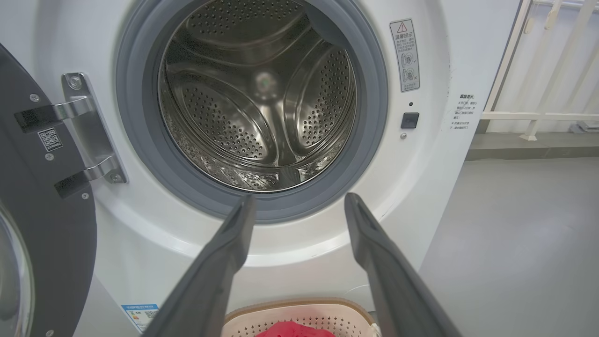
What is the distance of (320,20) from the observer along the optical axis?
0.958 ft

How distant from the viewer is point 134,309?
449 millimetres

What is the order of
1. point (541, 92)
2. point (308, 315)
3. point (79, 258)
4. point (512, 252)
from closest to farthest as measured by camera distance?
point (79, 258) → point (308, 315) → point (512, 252) → point (541, 92)

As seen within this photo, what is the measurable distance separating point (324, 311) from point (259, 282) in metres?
0.156

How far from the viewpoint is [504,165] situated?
129.1 centimetres

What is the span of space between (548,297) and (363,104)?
0.828m

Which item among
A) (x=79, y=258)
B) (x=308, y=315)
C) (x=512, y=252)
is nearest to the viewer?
(x=79, y=258)

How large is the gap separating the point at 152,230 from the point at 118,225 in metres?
0.048

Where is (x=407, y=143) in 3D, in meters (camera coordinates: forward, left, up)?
(0.354, -0.167, 0.056)

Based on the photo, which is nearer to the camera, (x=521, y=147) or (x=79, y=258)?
(x=79, y=258)

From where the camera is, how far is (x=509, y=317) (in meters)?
0.566

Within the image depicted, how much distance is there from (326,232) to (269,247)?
11.5cm

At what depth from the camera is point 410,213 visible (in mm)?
402

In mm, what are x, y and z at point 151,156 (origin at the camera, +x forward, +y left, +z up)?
(320, 214, 33)

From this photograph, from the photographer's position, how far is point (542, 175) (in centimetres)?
120.4

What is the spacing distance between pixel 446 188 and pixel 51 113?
0.549m

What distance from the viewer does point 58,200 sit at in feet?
0.816

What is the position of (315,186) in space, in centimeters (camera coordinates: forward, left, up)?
(39.8, -2.5, -1.3)

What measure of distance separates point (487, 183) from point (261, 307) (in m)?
1.273

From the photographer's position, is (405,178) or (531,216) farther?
(531,216)

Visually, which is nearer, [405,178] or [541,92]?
[405,178]

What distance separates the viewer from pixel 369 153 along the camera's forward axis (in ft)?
1.185

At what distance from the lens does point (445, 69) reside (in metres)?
0.288
